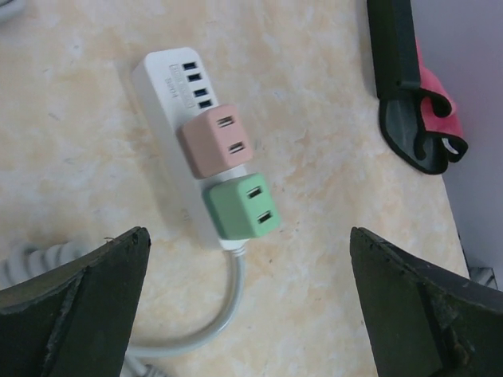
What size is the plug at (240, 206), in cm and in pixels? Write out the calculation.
Physical size ≈ 4.0 cm
Opposite edges: (230, 179), (253, 237)
Apparent size = √((253 - 230)² + (237 - 179)²) = 62 px
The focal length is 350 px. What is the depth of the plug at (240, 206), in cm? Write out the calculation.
Depth = focal length × physical size / apparent size = 350 × 4.0 / 62 = 22.6 cm
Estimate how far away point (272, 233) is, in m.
0.330
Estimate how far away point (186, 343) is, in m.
0.261
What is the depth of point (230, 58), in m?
0.331
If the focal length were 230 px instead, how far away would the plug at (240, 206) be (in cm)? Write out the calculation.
Depth = focal length × physical size / apparent size = 230 × 4.0 / 62 = 14.8 cm
